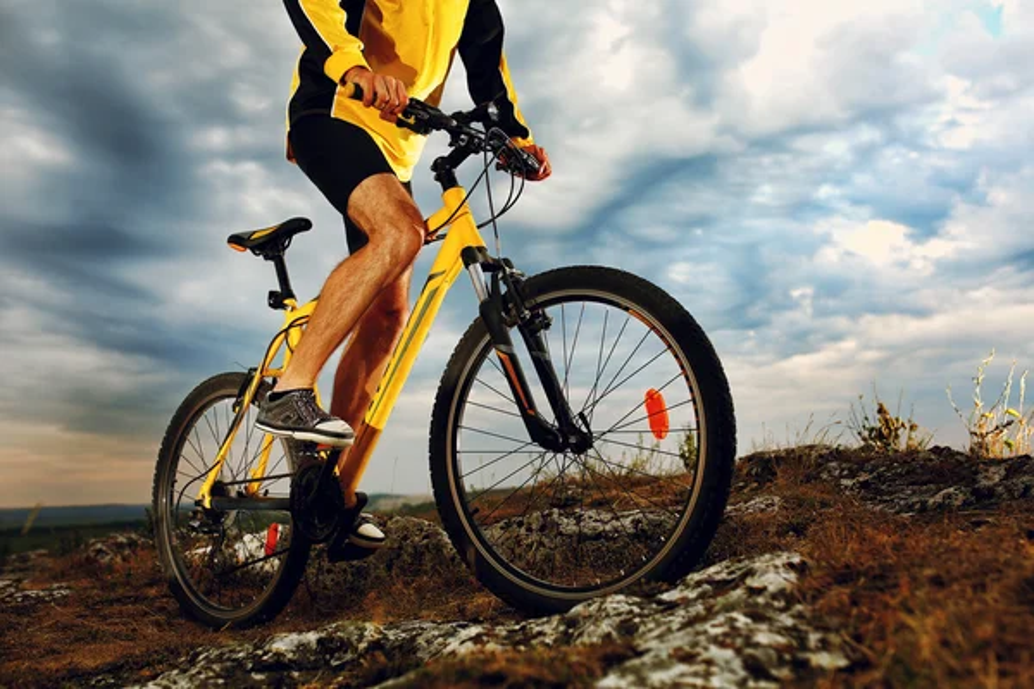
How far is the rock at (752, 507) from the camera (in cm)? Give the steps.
Endpoints: (726, 508), (781, 502)
True span ≈ 32.3 cm
Span in the image = sqrt((781 - 726)^2 + (508 - 502)^2) = 55 px
Focal length ≈ 780 px
Depth = focal length * true span / span in the image = 780 * 32.3 / 55 = 458.1 cm
